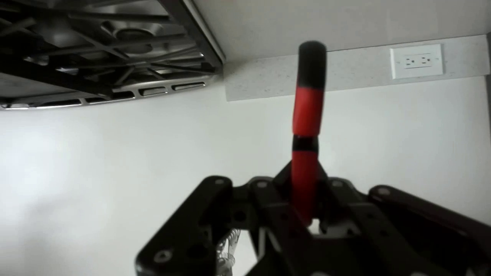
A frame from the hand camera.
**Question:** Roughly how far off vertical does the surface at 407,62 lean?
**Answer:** around 7 deg

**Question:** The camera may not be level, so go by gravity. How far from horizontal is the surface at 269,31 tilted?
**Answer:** around 0 deg

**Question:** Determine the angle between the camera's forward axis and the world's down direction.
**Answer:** around 90 deg

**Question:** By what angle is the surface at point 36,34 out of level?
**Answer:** around 1 deg

